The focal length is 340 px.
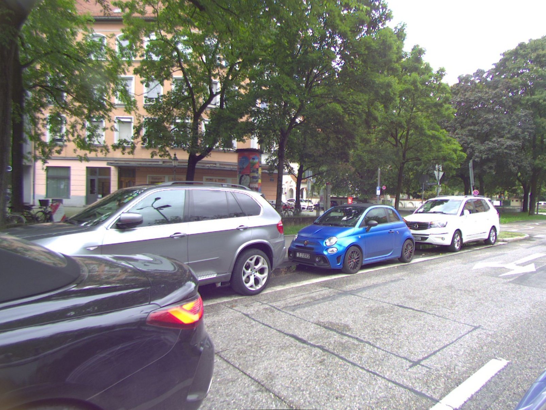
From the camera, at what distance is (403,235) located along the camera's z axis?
842 centimetres

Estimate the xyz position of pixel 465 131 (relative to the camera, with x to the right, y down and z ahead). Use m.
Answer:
(17.04, -6.31, 29.42)

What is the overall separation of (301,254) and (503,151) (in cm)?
2734

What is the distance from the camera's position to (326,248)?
7043 millimetres

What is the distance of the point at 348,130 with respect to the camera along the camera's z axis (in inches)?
487

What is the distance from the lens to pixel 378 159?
1798 cm

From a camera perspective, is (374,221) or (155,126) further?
(155,126)

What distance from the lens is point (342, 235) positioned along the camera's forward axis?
23.5 feet

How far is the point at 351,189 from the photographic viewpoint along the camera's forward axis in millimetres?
56849

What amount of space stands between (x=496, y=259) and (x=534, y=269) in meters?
1.39

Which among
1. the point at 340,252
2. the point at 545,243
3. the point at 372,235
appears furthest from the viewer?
the point at 545,243

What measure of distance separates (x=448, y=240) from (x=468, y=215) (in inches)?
57.7

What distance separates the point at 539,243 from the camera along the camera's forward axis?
12713 mm

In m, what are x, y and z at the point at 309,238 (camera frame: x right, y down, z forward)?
(0.80, 0.71, 7.39)

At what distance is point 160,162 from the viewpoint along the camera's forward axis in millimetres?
28852

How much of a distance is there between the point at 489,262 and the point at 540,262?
4.51ft

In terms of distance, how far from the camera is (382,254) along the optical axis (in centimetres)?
795

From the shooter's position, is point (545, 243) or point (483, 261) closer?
point (483, 261)

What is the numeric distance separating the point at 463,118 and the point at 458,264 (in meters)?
30.1

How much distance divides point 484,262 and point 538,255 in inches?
109

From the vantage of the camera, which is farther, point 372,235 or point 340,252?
point 372,235

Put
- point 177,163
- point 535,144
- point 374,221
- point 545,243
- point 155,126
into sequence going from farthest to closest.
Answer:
point 535,144 → point 177,163 → point 155,126 → point 545,243 → point 374,221

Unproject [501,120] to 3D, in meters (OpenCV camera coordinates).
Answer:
(19.46, -6.93, 28.14)
